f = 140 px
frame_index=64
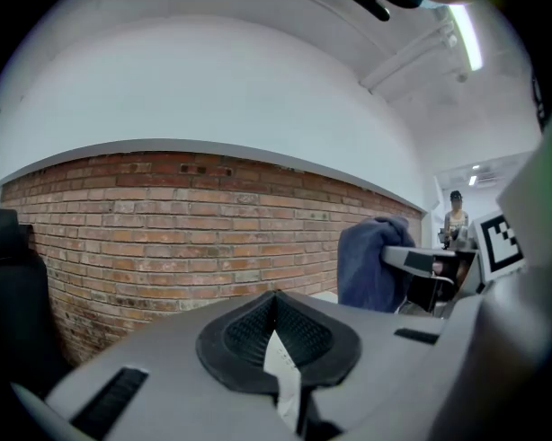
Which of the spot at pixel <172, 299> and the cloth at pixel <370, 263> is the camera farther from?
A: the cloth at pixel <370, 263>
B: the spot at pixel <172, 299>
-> B
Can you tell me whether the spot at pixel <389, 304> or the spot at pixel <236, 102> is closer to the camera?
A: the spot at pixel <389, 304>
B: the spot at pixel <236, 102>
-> A
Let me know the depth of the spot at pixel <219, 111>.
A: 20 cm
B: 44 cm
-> B
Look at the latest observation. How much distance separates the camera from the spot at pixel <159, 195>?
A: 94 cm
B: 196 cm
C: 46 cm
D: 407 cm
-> C
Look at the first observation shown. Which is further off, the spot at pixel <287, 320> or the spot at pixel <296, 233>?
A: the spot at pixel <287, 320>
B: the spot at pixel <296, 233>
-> B
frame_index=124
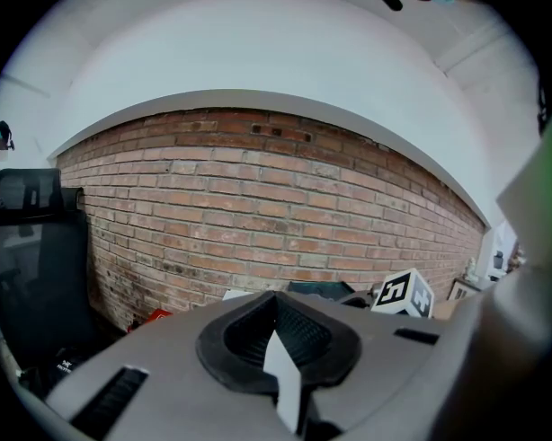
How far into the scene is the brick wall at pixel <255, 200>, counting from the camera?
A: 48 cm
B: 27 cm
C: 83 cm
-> A
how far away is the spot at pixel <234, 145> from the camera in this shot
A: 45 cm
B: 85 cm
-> A
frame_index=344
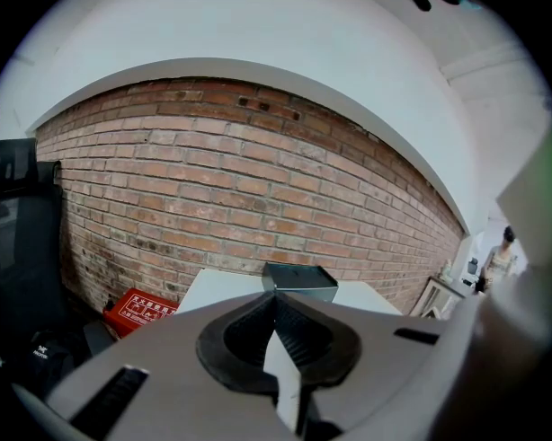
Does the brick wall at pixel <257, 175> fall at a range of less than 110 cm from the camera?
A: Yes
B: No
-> A
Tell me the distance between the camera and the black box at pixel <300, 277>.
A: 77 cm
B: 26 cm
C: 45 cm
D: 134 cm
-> C
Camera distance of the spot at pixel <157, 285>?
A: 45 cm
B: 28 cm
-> A
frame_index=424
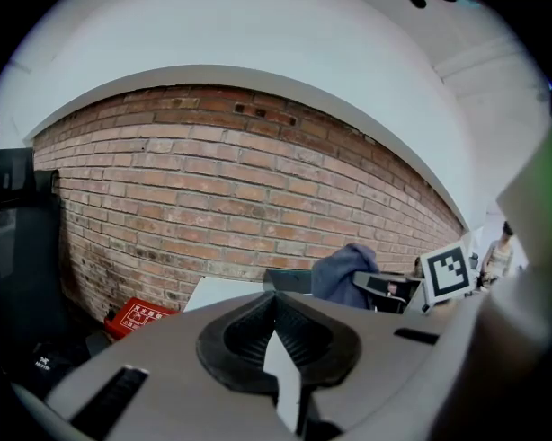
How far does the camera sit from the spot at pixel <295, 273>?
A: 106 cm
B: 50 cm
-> B
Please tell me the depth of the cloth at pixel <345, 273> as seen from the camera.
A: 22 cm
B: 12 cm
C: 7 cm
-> A
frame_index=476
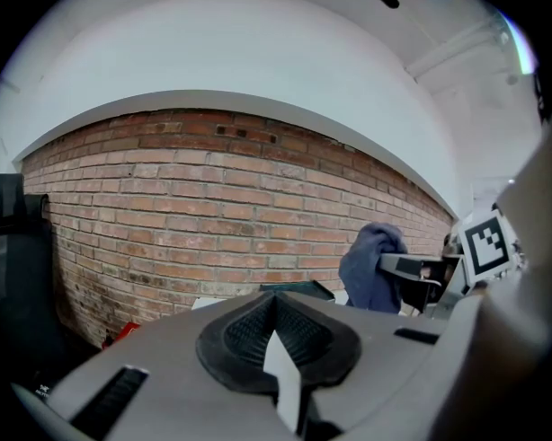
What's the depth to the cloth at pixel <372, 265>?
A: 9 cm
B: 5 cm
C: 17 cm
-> C
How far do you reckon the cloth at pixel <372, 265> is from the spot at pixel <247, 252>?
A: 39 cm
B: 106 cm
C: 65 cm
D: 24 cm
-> A
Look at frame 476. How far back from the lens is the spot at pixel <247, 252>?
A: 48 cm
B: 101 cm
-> A
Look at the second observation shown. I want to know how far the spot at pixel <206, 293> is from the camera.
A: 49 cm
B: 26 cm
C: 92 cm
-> A
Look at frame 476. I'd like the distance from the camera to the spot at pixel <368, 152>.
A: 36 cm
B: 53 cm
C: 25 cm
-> B
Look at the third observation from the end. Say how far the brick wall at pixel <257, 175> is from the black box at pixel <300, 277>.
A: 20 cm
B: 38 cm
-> B
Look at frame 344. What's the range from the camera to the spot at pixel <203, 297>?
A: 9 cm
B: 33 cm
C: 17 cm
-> B
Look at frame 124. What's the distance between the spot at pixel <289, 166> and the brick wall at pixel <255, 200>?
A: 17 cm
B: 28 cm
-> A
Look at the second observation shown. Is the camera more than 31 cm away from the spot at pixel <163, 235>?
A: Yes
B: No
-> A
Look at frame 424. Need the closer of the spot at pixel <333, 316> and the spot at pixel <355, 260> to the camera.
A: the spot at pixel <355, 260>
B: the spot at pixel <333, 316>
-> B
